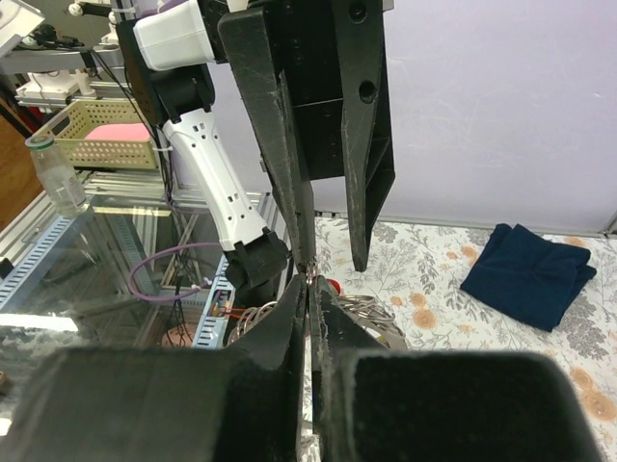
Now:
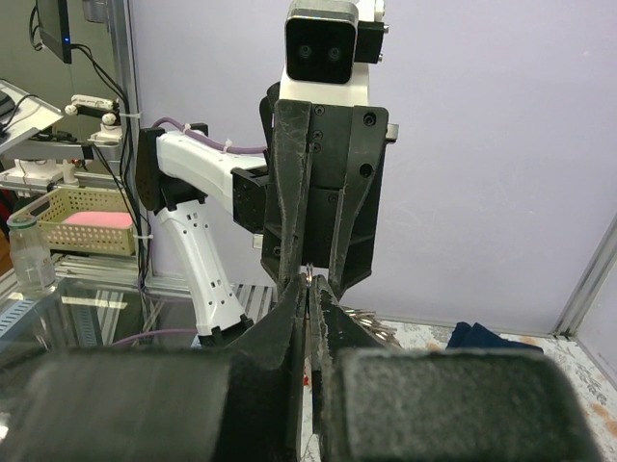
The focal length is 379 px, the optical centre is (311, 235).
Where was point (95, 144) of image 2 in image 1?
[95, 49]
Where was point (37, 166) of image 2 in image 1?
[51, 79]
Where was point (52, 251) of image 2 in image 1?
[79, 169]
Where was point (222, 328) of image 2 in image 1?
[244, 243]
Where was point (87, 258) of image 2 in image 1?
[114, 173]
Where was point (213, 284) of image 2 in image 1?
[230, 198]
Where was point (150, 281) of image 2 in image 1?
[178, 194]
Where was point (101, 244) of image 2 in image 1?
[125, 159]
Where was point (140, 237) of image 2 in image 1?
[160, 149]
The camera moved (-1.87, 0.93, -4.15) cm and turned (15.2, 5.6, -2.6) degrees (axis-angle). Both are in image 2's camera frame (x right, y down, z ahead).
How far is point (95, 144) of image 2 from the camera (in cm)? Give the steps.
Same point in image 1: (95, 49)
Lens distortion: small
Without the rotation = (95, 49) rotated by (-15.2, -5.6, 2.6) degrees = (72, 145)
Parallax in x = 72 - 95 = -23 px
Pixels from centre = 72 - 311 = -239 px
Depth = (focal length * move right - pixels from centre * move ahead) / parallax = (379 * (-1.87) - (-239) * (-4.15)) / (-23) = (-708.73 - 991.85) / (-23) = -1700.58 / (-23) = 73.9 cm
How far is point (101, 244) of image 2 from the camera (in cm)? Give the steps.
Same point in image 1: (125, 159)
Lens distortion: small
Without the rotation = (125, 159) rotated by (-15.2, -5.6, 2.6) degrees = (83, 250)
Parallax in x = 83 - 101 = -18 px
Pixels from centre = 83 - 311 = -228 px
Depth = (focal length * move right - pixels from centre * move ahead) / parallax = (379 * (-1.87) - (-228) * (-4.15)) / (-18) = (-708.73 - 946.2) / (-18) = -1654.93 / (-18) = 91.9 cm
